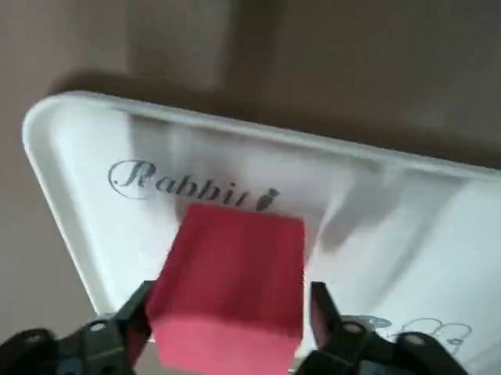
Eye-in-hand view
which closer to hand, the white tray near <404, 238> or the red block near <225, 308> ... the red block
